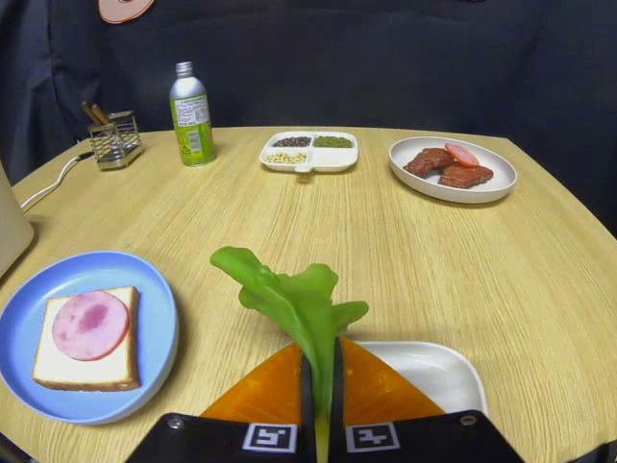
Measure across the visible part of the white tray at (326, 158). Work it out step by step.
True span ≈ 16.7 cm
Edge pixels: (260, 151), (357, 151)
Apparent span = 357 − 260 = 97 px
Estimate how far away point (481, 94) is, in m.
0.630
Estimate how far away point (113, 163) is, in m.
0.496
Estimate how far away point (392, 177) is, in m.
0.469
